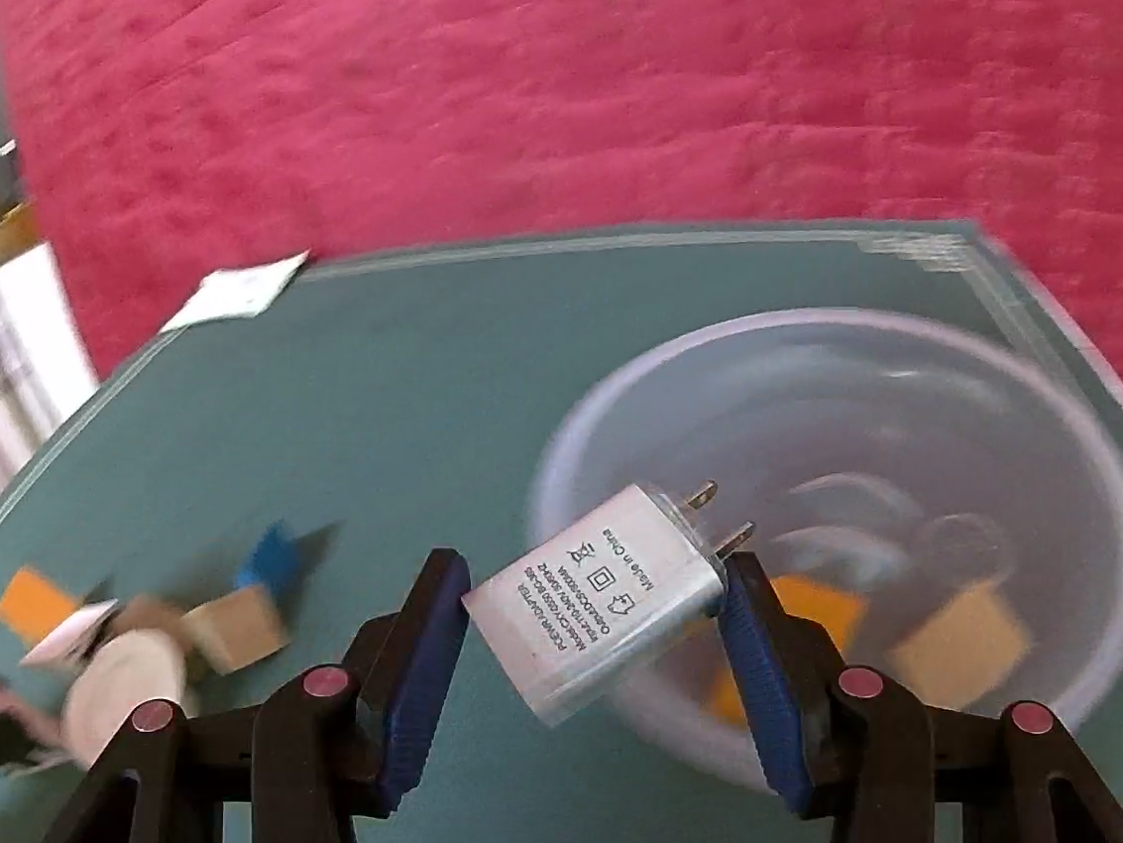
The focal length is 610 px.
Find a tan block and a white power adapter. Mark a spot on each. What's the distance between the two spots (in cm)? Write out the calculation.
Tan block: pixel (965, 631), depth ≈ 14.8 cm
White power adapter: pixel (604, 606), depth ≈ 10.8 cm
Gap across the image ≈ 11.4 cm
Depth gap = 14.8 - 10.8 = 4.0 cm
Distance = √(gap across the image² + depth gap²) = √(11.4² + 4.0²) = 12.1 cm
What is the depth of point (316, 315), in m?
0.46
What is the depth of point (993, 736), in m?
0.06
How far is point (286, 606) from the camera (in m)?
0.22
